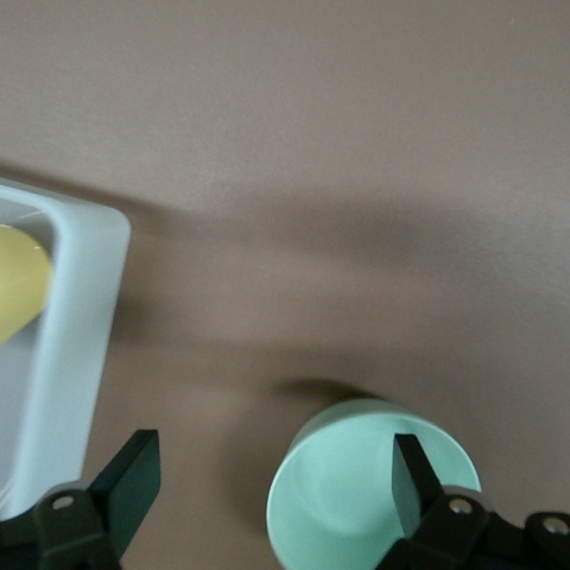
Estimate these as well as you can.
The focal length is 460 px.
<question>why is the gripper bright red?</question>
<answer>the gripper isn't red, it's black.</answer>
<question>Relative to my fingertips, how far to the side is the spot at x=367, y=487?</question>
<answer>Right 2.0 inches.</answer>
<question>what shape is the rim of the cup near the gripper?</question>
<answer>round</answer>
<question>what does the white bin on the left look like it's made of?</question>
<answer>smooth plastic, by the look of it</answer>
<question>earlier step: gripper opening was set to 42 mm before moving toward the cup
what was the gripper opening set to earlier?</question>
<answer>it was set to 42 mm.</answer>
